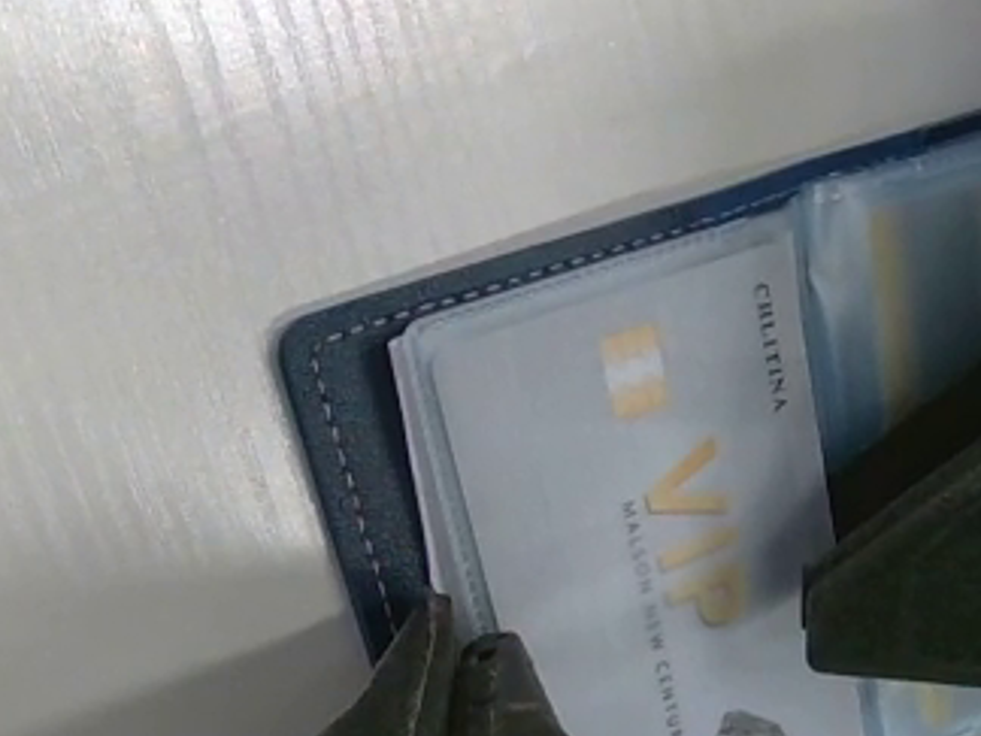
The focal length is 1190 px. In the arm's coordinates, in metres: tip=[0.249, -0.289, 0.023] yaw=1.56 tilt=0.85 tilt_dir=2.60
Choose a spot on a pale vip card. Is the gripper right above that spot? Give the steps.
Pale vip card: at (613, 422)
Spot straight below the gripper: (446, 643)
Gap right in the image ≈ 0.021 m
Gap up in the image ≈ 0.029 m
Image right, in the arm's axes = (cos(yaw), sin(yaw)) = (cos(1.56), sin(1.56)) = (0.011, 1.000)
Image up, in the arm's axes = (-sin(yaw), cos(yaw)) = (-1.000, 0.011)
Move = gap right × image right + gap up × image up = 0.021 × (0.011, 1.000) + 0.029 × (-1.000, 0.011) = (-0.029, 0.021) m
Target = tip + move = (0.249, -0.289) + (-0.029, 0.021) = (0.220, -0.268) m
Length of the move = √((-0.029)² + 0.021²) = 0.036 m
Lined up (within 0.02 m)? 0.036 ≥ 0.02, so no
